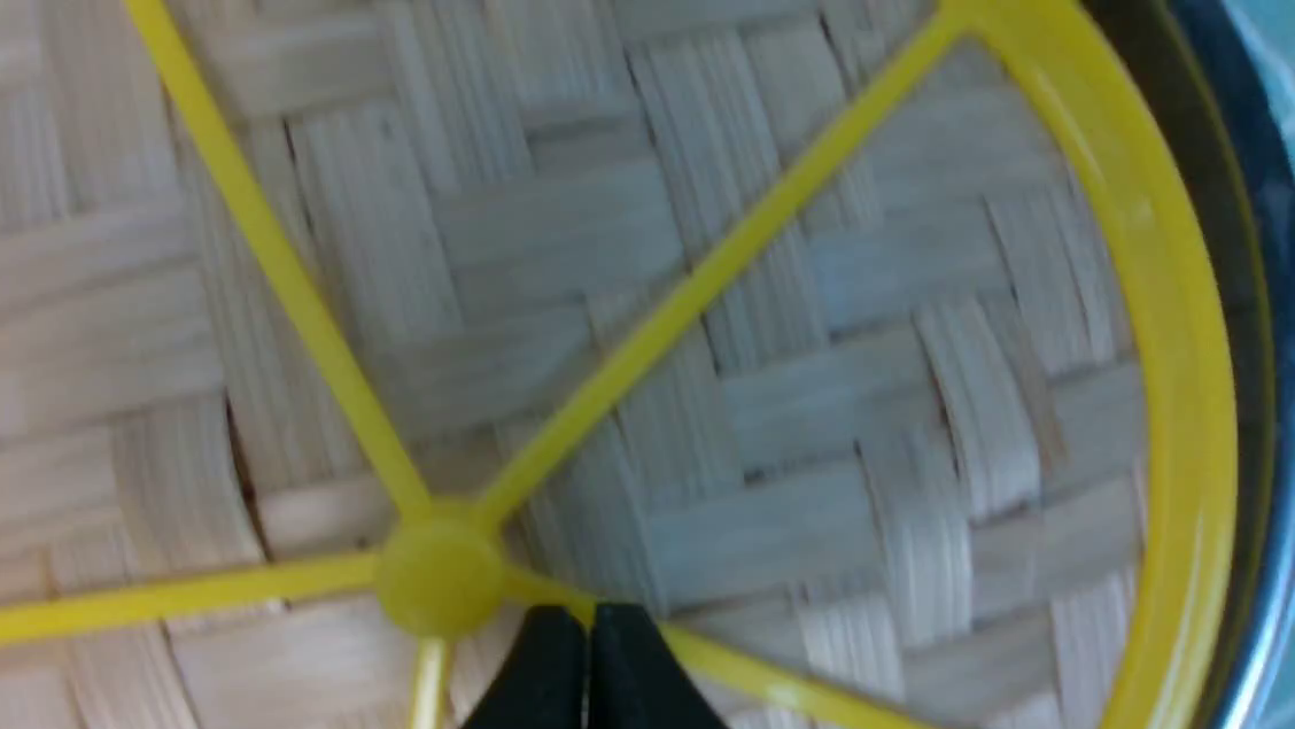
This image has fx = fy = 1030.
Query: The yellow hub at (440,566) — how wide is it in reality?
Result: About 1.4 centimetres, judging by the image.
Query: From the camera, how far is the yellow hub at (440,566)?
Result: I'd say 11.3 centimetres.
